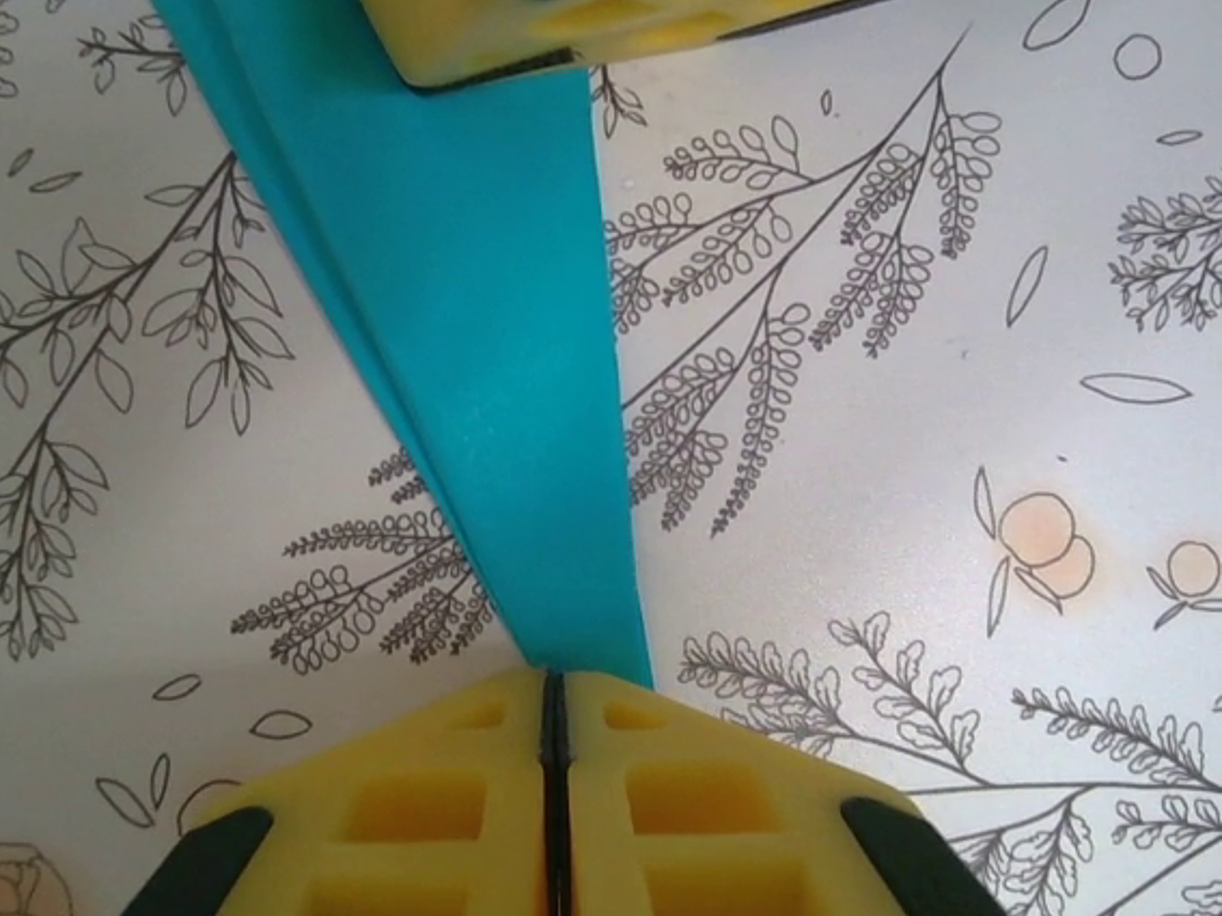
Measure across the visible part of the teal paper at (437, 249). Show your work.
Actual size ≈ 3.6 cm
Endpoints: (327, 311), (594, 161)
Size in pixels = √((594 − 327)² + (311 − 161)²) = 306 px
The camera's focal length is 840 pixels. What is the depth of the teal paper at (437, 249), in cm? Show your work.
Distance = focal length × actual size / size in pixels = 840 × 3.6 / 306 = 9.9 cm
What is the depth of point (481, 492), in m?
0.096
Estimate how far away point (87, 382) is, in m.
0.094
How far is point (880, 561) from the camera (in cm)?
9.9
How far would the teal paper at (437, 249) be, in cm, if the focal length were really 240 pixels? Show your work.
Distance = focal length × actual size / size in pixels = 240 × 3.6 / 306 = 2.8 cm
